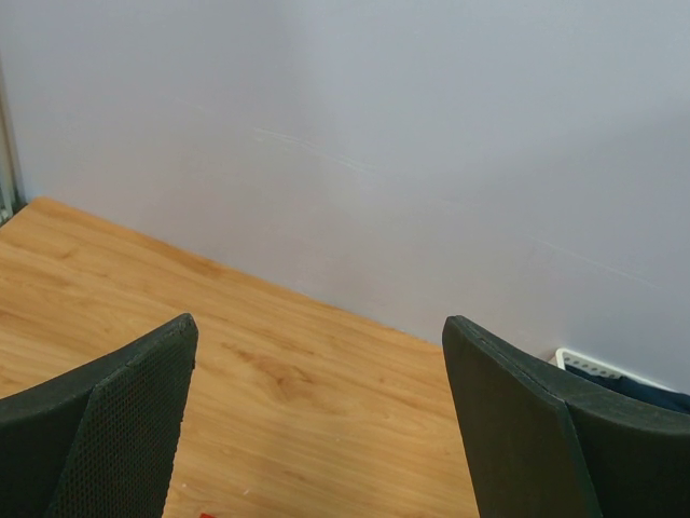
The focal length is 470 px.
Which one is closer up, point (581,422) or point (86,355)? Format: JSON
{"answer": "point (581,422)"}

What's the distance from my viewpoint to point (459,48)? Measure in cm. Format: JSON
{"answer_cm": 45.7}

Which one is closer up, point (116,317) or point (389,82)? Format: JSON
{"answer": "point (389,82)"}

